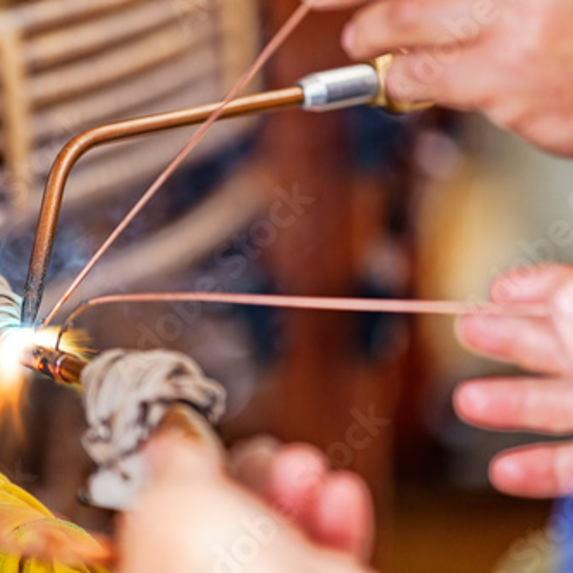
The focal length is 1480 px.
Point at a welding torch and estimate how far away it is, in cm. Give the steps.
Location: (255, 104)
Edge pixels: (38, 221), (389, 55)
Apparent span = √((389 − 38)² + (221 − 55)²) = 388 px
Physical span ≈ 17.5 cm
Depth = focal length × physical span / apparent span = 1480 × 17.5 / 388 = 66.8 cm
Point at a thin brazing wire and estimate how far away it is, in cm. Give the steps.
Location: (314, 303)
Edge pixels: (73, 310), (548, 307)
Apparent span = √((548 − 73)² + (310 − 307)²) = 475 px
Physical span ≈ 23.6 cm
Depth = focal length × physical span / apparent span = 1480 × 23.6 / 475 = 73.5 cm
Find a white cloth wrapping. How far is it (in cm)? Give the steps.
Location: (136, 413)
Edge pixels: (90, 496), (174, 353)
Apparent span = √((174 − 90)² + (496 − 353)²) = 166 px
Physical span ≈ 6.3 cm
Depth = focal length × physical span / apparent span = 1480 × 6.3 / 166 = 56.2 cm
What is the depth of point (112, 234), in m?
0.702
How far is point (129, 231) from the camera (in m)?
0.716
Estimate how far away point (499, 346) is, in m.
0.699
